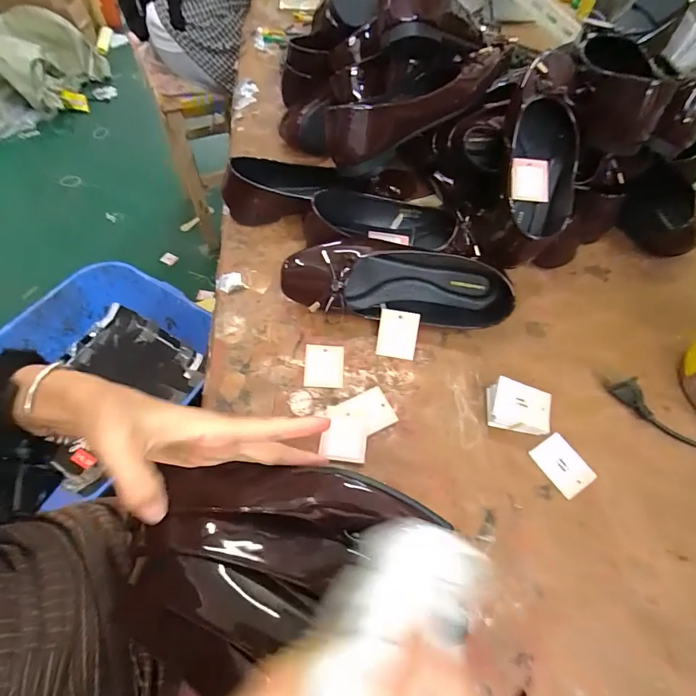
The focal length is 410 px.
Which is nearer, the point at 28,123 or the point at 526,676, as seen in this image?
the point at 526,676

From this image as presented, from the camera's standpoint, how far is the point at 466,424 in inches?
15.84

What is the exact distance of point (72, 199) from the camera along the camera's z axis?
156.8cm

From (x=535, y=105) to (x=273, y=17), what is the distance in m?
0.65

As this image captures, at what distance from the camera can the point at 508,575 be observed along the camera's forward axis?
335 millimetres

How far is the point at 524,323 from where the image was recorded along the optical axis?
0.46 metres

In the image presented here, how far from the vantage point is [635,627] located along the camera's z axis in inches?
12.57

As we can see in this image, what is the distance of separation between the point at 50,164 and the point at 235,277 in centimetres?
167.7

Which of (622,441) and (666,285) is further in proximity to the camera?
(666,285)

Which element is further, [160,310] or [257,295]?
[160,310]

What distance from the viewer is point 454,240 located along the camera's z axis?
0.48 m

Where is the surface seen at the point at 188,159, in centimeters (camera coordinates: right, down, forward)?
(-46.9, -55.4, 120.1)

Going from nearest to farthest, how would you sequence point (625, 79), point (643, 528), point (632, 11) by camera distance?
point (643, 528) < point (625, 79) < point (632, 11)

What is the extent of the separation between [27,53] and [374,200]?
6.589ft

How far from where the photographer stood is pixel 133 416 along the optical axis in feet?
0.79

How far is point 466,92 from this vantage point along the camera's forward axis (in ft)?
1.50

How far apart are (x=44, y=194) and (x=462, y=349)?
1.82m

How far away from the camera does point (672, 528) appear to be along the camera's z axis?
360 millimetres

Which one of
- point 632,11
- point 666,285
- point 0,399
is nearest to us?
point 0,399

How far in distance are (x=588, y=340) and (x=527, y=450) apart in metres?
0.16

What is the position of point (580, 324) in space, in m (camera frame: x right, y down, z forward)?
(0.268, -0.027, 0.471)

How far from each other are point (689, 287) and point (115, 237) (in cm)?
164.9

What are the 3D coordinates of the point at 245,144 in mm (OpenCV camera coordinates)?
(-157, -313, 627)
